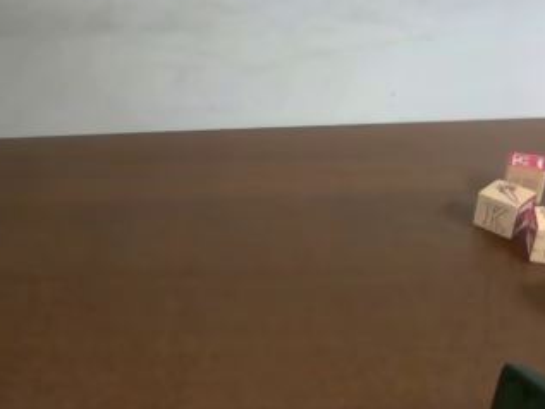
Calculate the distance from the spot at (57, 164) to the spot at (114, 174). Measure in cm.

Approximately 7.2 centimetres

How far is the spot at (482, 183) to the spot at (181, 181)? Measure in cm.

Approximately 27.0 centimetres

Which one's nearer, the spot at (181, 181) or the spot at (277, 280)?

The spot at (277, 280)

